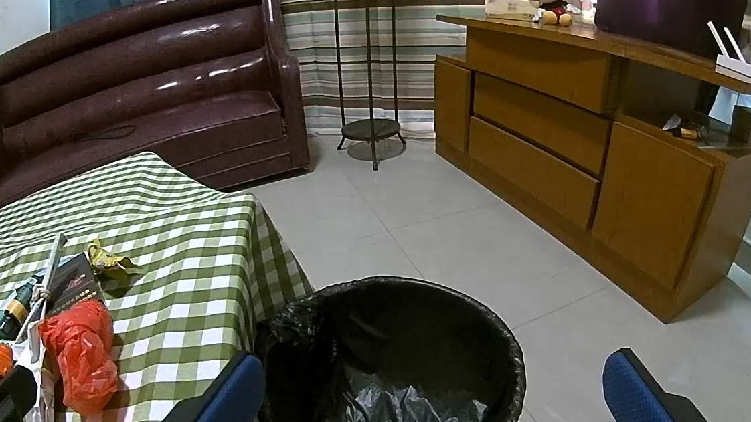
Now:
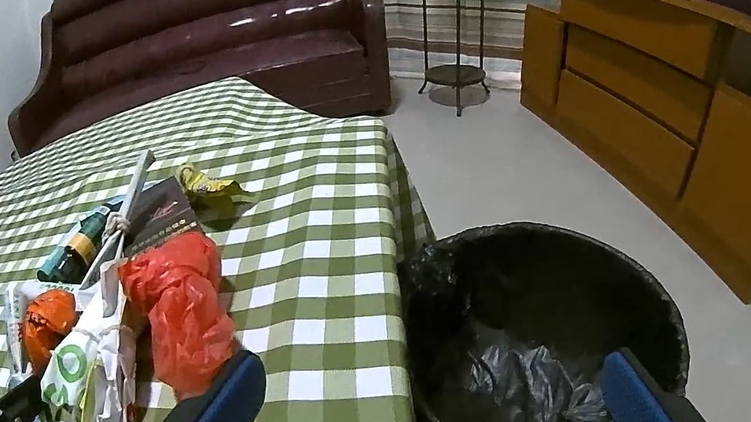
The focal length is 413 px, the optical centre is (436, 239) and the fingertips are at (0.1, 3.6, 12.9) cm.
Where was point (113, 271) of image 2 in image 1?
[36, 328]
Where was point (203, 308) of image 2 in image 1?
[93, 355]
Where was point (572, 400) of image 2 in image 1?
out of view
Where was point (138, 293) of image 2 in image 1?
[51, 344]
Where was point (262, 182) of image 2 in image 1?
[150, 256]
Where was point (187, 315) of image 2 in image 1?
[80, 359]
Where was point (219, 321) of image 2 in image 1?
[105, 364]
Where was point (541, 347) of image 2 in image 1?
[409, 387]
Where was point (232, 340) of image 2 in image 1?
[115, 378]
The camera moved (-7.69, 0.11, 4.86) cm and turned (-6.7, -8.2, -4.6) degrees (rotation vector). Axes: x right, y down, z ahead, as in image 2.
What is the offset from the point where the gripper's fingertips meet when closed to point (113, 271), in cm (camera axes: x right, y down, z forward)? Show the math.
In image 1: (36, 328)
Lens distortion: too large to triangulate
Estimated depth ≈ 14.7 cm
Right of the camera ≈ -14.9 cm
Down from the camera ≈ 1.5 cm
Offset = (right, down, depth) − fingertips = (-14.9, 1.5, 14.7) − (0.1, 3.6, 12.9) = (-15.0, -2.1, 1.8) cm
Between the fingers? no
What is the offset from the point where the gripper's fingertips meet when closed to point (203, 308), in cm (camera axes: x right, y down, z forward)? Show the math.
In image 1: (93, 355)
Lens distortion: too large to triangulate
Estimated depth ≈ 14.4 cm
Right of the camera ≈ -9.3 cm
Down from the camera ≈ 2.8 cm
Offset = (right, down, depth) − fingertips = (-9.3, 2.8, 14.4) − (0.1, 3.6, 12.9) = (-9.4, -0.8, 1.5) cm
Between the fingers? no
